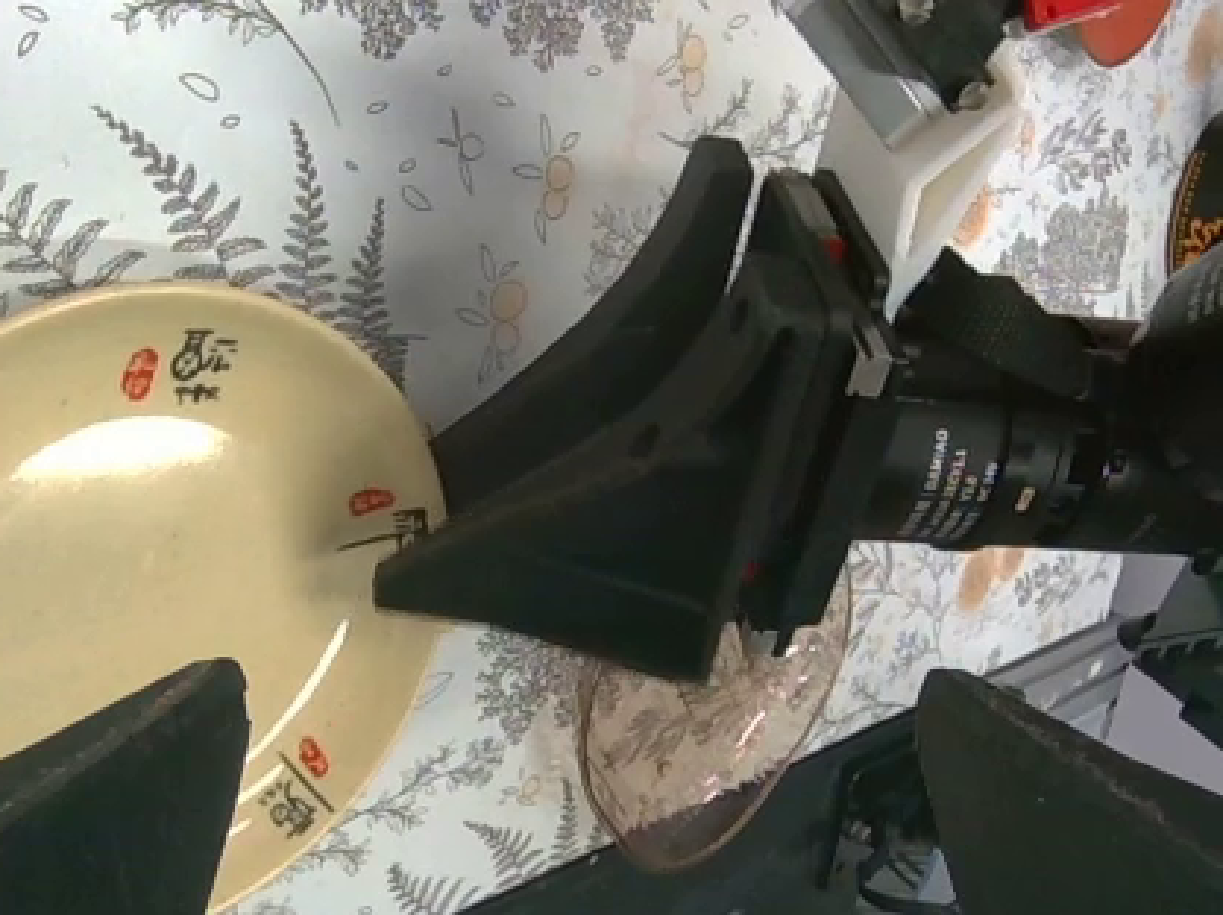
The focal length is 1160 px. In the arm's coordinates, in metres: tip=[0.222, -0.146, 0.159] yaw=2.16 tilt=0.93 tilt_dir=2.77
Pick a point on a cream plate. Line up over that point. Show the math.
Cream plate: pixel (148, 479)
Where the gripper would land: (84, 457)
Gap right in the picture: about 0.012 m
Gap up in the picture: about -0.008 m
Picture right, in the arm's axes = (cos(yaw), sin(yaw)) = (cos(2.16), sin(2.16)) = (-0.556, 0.831)
Picture up, in the arm's axes = (-sin(yaw), cos(yaw)) = (-0.831, -0.556)
Move = gap right * picture right + gap up * picture up = 0.012 * (-0.556, 0.831) + (-0.008) * (-0.831, -0.556) = (0.000, 0.014) m
Goal = tip + move = (0.222, -0.146) + (0.000, 0.014) = (0.222, -0.132) m
Length of the move = sqrt(0.000^2 + 0.014^2) = 0.014 m
Lined up already (within 0.02 m)? 0.014 < 0.02, so yes
